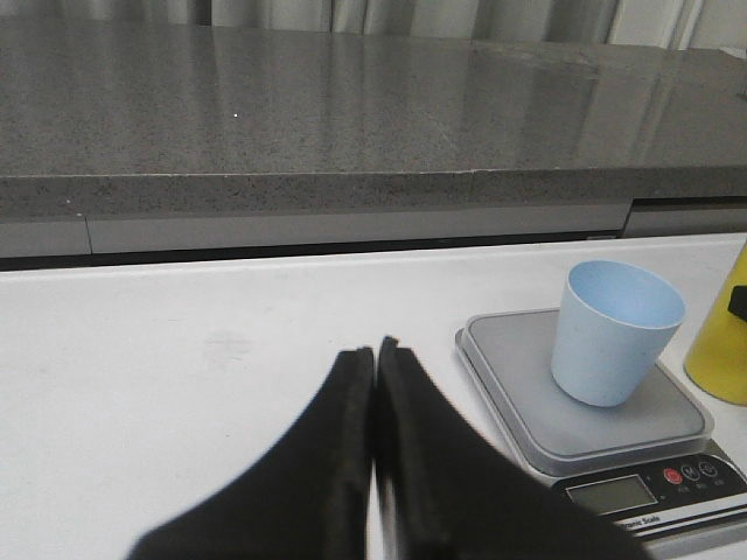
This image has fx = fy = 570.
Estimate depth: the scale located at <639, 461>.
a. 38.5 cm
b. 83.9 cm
a
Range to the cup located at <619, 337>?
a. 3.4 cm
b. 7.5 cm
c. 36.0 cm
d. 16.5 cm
c
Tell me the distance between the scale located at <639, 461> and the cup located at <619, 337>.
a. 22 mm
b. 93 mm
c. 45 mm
b
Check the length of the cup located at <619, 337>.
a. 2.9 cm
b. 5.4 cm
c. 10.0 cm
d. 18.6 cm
c
